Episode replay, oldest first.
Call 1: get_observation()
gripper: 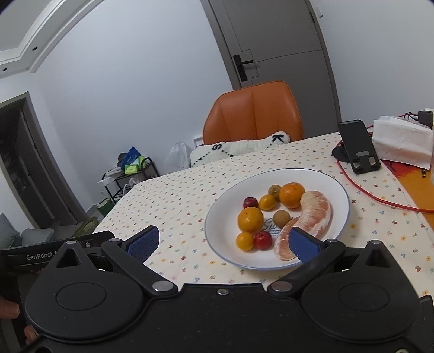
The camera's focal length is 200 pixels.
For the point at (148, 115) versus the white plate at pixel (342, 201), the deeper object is the point at (148, 115).
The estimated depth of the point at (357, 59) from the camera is 0.90 m.
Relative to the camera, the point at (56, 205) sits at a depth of 2.30 m.
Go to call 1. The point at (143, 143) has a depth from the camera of 1.95 m.
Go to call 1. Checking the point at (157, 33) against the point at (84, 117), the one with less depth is the point at (157, 33).
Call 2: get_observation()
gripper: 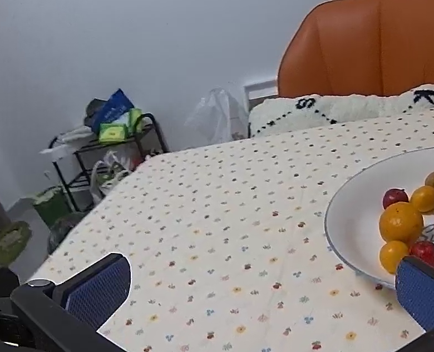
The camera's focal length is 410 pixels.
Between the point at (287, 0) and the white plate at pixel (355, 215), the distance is 1.55 m.
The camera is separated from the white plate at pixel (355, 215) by 0.37 m.
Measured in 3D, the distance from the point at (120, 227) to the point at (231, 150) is 0.22 m.
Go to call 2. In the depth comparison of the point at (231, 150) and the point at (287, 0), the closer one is the point at (231, 150).
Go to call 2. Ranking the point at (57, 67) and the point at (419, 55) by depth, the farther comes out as the point at (57, 67).
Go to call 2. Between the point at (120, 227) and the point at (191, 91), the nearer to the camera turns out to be the point at (120, 227).
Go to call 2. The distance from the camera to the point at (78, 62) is 2.15 m.
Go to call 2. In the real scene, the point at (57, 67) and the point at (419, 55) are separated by 1.99 m, point to point.
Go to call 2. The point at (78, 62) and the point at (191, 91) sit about 0.69 m from each other.
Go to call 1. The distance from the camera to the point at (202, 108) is 1.71 m.
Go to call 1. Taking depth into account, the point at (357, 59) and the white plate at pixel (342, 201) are 1.24 m apart.
